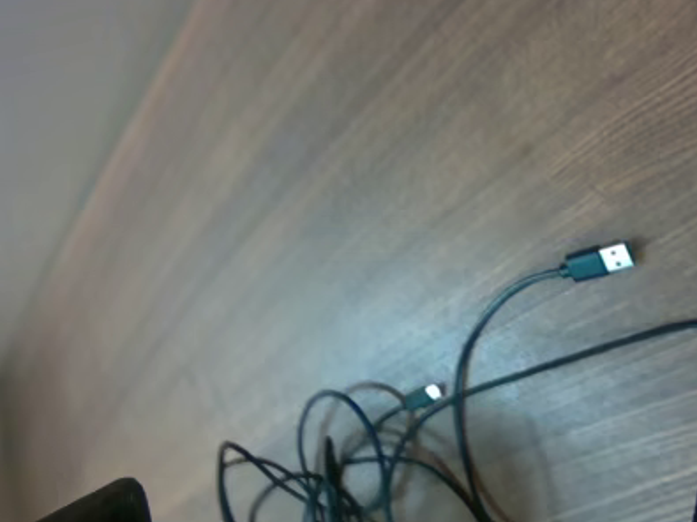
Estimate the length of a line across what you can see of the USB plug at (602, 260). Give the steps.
Actual size ≈ 3.3 cm
Edge pixels: (563, 272), (631, 252)
Size in the image = √((631 − 563)² + (272 − 252)²) = 71 px
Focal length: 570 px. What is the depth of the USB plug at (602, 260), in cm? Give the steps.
Distance = focal length × actual size ÷ size in the image = 570 × 3.3 ÷ 71 = 26.5 cm
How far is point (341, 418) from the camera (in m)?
0.391
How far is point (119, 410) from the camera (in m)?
0.628
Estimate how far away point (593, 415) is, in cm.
27.5
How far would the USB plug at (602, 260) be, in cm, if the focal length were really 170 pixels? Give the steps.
Distance = focal length × actual size ÷ size in the image = 170 × 3.3 ÷ 71 = 7.9 cm
